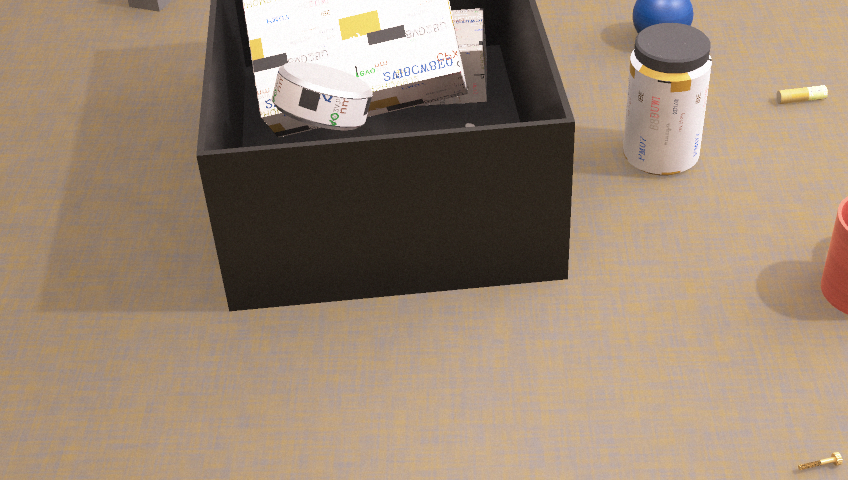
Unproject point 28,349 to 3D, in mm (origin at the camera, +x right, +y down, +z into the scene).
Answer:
(-339, 94, 1013)

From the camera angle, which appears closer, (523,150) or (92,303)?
(523,150)

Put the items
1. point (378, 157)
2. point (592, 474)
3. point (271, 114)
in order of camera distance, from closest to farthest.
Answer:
point (592, 474) → point (378, 157) → point (271, 114)

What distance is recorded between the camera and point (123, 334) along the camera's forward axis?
3.354 ft

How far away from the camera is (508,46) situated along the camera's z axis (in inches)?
49.90

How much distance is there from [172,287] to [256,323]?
0.095 m

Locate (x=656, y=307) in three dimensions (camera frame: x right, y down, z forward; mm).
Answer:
(200, 58, 1018)

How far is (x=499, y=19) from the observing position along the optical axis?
132.5cm

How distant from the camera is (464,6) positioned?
1.310 meters

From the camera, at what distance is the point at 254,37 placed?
1115mm

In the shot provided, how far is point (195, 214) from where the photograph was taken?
114.3 centimetres

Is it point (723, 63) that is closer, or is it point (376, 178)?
point (376, 178)

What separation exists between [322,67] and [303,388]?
0.294 metres

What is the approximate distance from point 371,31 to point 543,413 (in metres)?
0.396

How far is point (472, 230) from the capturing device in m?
1.003

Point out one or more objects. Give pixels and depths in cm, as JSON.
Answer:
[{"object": "bolt", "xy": [833, 459], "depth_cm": 87.9}, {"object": "battery", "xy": [801, 94], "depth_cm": 123.0}]

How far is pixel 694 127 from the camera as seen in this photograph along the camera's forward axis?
1121mm

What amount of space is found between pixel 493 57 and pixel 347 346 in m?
0.463
